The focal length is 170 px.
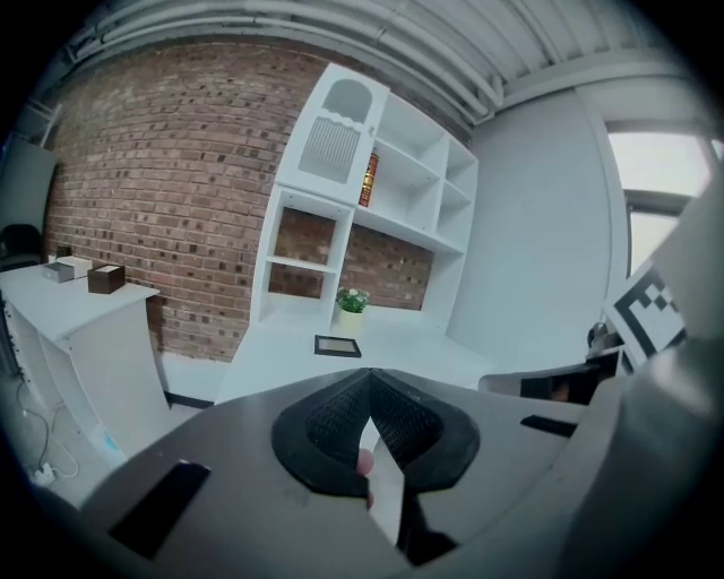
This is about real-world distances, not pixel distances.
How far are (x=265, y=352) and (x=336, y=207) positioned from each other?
539 mm

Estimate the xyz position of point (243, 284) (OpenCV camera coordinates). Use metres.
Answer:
(-0.616, -0.019, 0.754)

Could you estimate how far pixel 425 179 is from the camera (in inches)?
30.64

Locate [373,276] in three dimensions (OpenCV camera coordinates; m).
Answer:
(0.049, -0.071, 1.029)

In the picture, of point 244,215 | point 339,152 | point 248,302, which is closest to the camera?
point 339,152

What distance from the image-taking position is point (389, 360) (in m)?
0.558

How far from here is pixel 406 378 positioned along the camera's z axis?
9.5 cm

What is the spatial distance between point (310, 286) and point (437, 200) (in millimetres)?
785

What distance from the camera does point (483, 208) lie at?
3.530ft

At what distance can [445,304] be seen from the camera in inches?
38.59

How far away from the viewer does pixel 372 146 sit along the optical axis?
0.553 m

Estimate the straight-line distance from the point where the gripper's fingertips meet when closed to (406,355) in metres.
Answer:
0.565

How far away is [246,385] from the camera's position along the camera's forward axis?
0.945ft

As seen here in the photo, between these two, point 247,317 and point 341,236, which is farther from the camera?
point 247,317

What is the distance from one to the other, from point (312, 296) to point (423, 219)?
714mm

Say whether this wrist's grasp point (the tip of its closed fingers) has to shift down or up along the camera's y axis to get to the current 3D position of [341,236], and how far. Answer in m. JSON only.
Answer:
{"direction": "up", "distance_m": 0.258}

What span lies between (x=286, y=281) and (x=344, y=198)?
1.687 feet

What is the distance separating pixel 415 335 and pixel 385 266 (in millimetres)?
450

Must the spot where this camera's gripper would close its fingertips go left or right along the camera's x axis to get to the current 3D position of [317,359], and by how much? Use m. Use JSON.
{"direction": "left", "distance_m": 0.149}

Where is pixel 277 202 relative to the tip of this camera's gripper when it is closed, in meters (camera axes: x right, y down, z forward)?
(-0.298, -0.335, 0.381)

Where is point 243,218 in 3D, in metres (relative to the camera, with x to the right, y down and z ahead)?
(-0.591, -0.338, 0.691)

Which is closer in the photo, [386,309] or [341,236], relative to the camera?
[341,236]

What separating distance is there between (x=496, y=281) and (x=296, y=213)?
126.6 cm

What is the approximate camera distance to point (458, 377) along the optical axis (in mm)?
522

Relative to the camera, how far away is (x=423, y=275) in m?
1.186

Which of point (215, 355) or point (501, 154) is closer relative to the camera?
point (215, 355)

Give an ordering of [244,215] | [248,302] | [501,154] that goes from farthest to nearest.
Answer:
[501,154] > [248,302] > [244,215]
